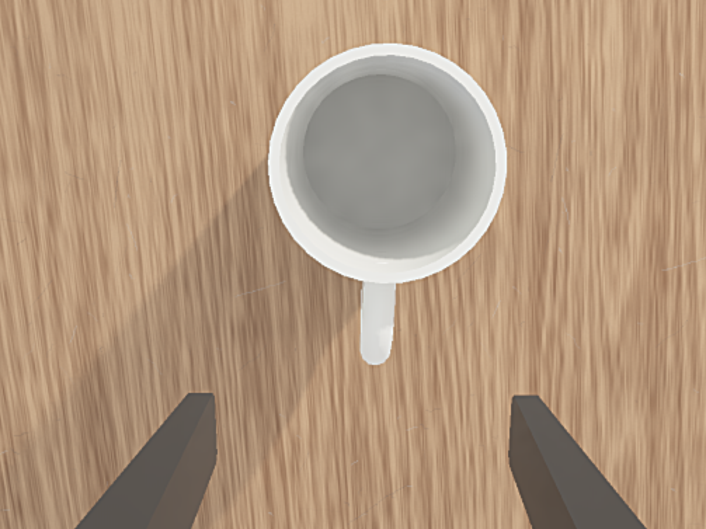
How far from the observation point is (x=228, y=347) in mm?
310

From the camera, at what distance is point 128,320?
1.009 ft

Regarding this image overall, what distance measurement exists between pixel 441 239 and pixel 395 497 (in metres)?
0.143

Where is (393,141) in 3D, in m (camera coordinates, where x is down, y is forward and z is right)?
(-0.049, 0.288, 0.016)

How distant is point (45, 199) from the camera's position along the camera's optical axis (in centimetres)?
29.8

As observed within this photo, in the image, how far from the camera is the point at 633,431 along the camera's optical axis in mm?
315

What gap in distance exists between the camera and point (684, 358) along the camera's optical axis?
30.8 cm

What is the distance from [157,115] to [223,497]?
166 millimetres

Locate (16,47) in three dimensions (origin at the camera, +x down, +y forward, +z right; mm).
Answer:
(-85, 286, -132)

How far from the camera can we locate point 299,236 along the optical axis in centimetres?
20.8

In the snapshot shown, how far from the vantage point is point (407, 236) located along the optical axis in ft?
0.872

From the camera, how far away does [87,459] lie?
32.0cm

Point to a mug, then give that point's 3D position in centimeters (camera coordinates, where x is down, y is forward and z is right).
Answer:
(386, 171), at (-3.7, 29.0, 1.3)
